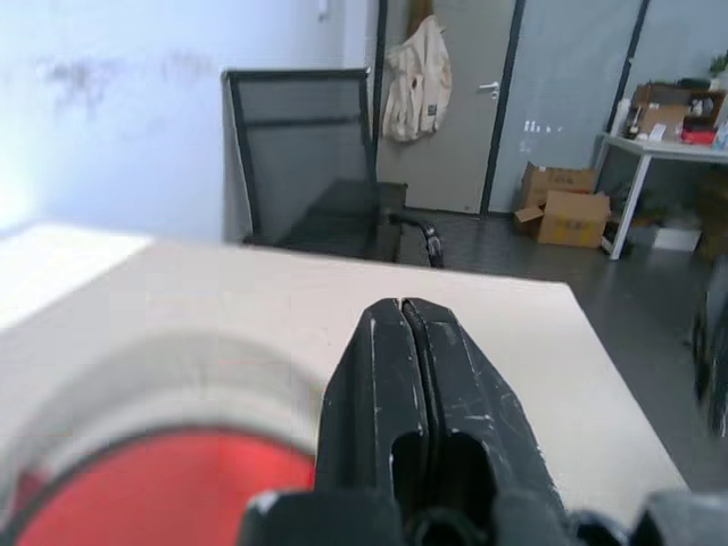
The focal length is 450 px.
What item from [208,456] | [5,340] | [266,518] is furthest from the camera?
[5,340]

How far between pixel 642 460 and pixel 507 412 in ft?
1.12

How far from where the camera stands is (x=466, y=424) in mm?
63

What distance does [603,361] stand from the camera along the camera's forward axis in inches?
17.63

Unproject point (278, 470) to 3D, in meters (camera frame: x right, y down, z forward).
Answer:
(-0.056, 0.130, 0.292)

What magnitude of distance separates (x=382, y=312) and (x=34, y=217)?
87.1 centimetres

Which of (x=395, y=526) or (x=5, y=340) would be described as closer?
(x=395, y=526)

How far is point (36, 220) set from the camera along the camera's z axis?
2.444 ft

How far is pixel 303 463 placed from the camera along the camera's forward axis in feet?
0.97

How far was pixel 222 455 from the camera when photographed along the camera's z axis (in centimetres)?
30.1

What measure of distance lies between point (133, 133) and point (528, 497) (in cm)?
109.0

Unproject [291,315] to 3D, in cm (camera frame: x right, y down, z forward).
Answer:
(-7.9, 4.6, 49.3)

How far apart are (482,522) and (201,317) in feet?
1.50

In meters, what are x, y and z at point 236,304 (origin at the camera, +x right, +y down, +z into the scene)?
(-0.146, 0.035, 0.510)

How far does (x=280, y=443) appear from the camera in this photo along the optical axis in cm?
31.4

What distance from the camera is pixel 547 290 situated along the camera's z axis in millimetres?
599

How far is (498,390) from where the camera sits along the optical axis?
70mm

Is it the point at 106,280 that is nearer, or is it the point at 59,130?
the point at 106,280

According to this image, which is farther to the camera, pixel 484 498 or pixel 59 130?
pixel 59 130

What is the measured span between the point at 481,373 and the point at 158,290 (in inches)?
21.05

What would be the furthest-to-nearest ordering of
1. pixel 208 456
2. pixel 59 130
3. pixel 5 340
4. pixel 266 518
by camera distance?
pixel 59 130, pixel 5 340, pixel 208 456, pixel 266 518

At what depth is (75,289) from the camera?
1.737 ft
